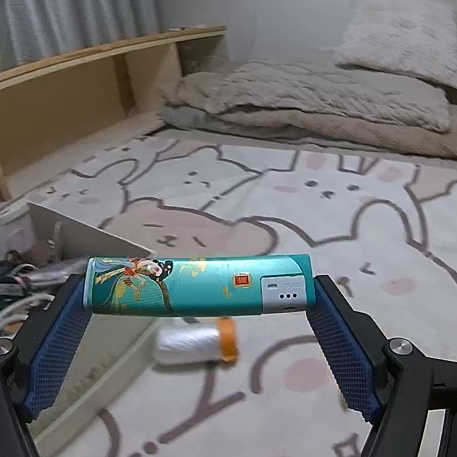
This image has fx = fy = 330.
The width across the teal lighter at x=246, y=283 works out to 1.9 cm.
The direct distance between the orange cap at x=229, y=349 and the teal lighter at x=246, y=283 works out to 23.0 cm.
Between the orange cap at x=229, y=349 and the teal lighter at x=246, y=283, the one more in the foreground is the teal lighter.
